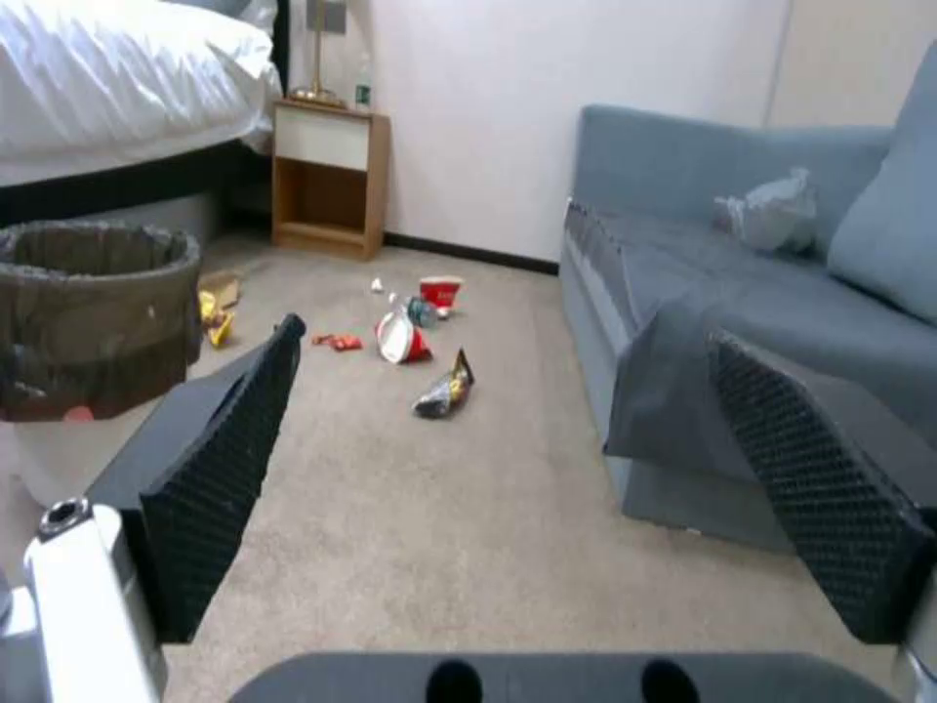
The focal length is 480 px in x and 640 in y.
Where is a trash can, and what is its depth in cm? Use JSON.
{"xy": [93, 326], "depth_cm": 55.8}
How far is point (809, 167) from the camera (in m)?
1.289
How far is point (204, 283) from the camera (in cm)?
126.7
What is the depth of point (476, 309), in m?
1.576
